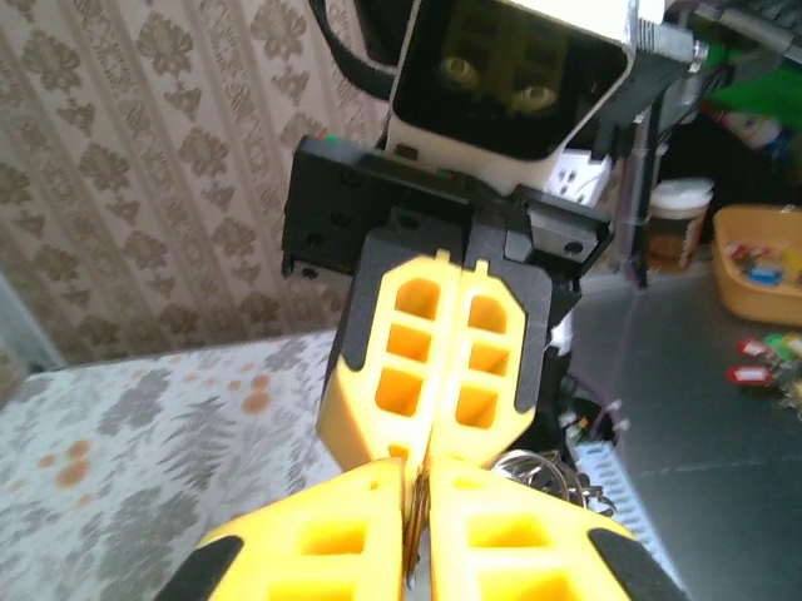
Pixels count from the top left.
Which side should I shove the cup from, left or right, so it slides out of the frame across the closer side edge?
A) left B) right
A) left
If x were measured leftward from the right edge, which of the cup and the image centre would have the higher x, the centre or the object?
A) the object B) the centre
B) the centre
